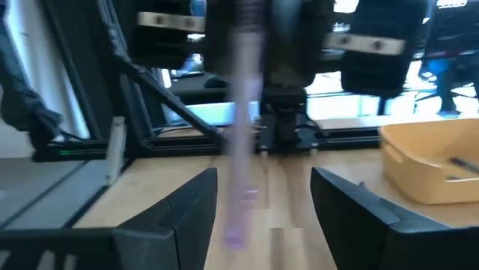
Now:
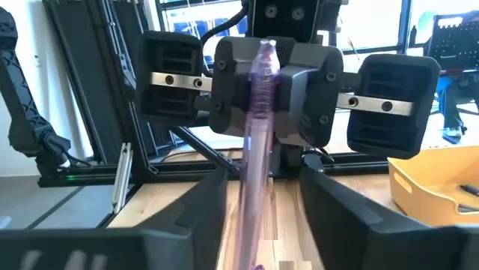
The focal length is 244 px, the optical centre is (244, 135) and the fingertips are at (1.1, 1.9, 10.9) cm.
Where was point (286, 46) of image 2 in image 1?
out of view
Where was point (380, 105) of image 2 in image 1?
[371, 44]
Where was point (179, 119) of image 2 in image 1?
[171, 63]
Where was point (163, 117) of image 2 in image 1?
[154, 61]
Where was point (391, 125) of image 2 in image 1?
[381, 66]
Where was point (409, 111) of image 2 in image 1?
[399, 50]
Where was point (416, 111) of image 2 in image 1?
[405, 50]
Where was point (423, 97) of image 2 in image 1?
[412, 35]
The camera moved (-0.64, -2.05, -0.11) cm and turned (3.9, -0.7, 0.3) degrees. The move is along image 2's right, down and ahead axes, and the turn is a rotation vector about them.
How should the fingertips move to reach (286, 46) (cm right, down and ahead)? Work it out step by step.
Same point in image 1: out of view, so can't triangulate
Depth by eye ≈ 14.3 cm
Right of the camera = (x − centre x) × depth ÷ focal length = (286 − 244) × 14.3 ÷ 244 = 2.5 cm
Down from the camera = (y − centre y) × depth ÷ focal length = (46 − 135) × 14.3 ÷ 244 = -5.2 cm
From the fingertips = (right, down, depth) − fingertips = (2.5, -5.2, 14.3) − (1.1, 1.9, 10.9) = (1.4, -7.1, 3.4) cm
Would closing now pinch that exact spot? no
